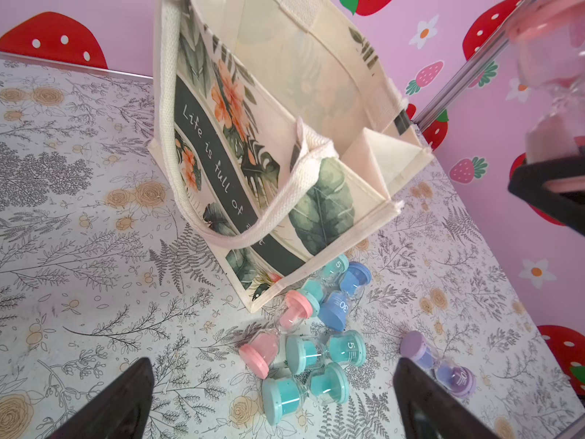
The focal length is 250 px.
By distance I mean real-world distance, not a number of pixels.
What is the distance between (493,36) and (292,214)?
77.8cm

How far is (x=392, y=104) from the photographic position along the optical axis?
0.719 ft

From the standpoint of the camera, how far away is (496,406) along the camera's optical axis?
0.410 m

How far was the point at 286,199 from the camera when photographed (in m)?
0.168

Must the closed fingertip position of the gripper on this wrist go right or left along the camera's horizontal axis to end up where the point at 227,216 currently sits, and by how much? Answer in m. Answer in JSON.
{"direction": "left", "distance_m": 0.072}

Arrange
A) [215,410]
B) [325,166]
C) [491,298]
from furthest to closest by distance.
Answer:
[491,298] → [215,410] → [325,166]

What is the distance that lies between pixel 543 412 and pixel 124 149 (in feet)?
2.659

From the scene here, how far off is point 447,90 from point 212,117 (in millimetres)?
768

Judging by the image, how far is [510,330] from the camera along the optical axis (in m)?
0.503

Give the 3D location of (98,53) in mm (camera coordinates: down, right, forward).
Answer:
(-277, -348, 425)

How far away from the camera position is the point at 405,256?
1.605ft

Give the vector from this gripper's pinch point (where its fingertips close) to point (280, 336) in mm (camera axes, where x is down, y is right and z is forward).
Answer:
(94, -11, 233)

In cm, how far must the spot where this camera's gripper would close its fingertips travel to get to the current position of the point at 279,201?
10.1

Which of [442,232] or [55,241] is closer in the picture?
[55,241]

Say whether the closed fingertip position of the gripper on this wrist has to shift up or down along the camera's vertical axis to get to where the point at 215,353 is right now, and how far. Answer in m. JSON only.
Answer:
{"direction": "down", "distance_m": 0.101}

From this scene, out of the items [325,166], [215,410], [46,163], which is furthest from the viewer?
[46,163]

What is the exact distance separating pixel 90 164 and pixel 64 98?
0.130 meters

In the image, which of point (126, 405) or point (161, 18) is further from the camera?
point (161, 18)

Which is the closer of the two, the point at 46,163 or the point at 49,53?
the point at 46,163

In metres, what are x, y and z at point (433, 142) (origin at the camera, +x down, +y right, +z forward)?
(-0.220, 0.430, 0.795)

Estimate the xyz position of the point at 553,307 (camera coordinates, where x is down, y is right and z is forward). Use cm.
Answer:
(17.7, 56.1, 56.4)

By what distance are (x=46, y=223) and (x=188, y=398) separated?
266 mm

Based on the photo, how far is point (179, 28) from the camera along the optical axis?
207 millimetres

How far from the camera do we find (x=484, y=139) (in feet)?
2.229

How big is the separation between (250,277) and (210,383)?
0.128 metres

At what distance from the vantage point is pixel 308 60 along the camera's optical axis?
0.251 metres

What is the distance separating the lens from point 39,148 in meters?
0.323
